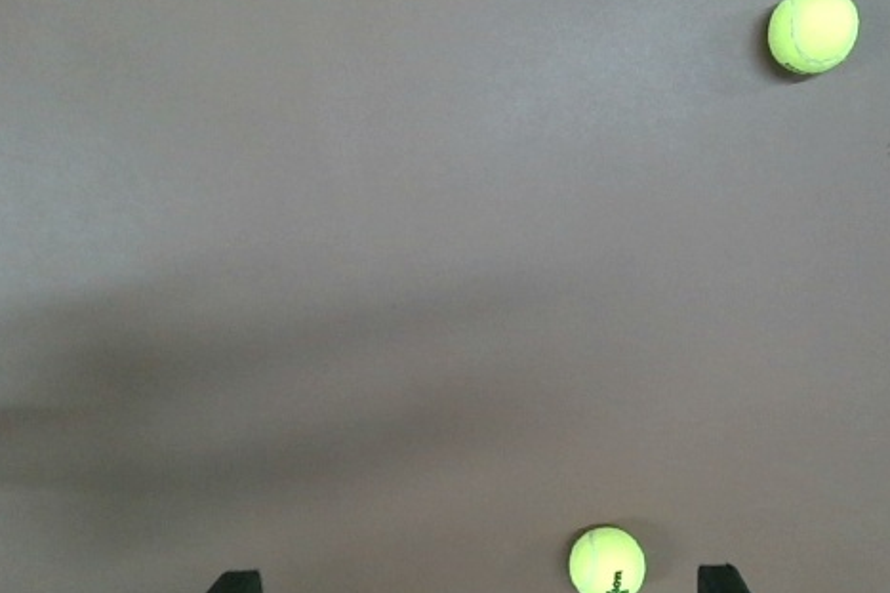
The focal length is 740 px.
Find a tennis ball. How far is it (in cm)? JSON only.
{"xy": [606, 565], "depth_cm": 64.8}
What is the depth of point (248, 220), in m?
0.64
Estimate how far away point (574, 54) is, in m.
0.61
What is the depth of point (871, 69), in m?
0.61
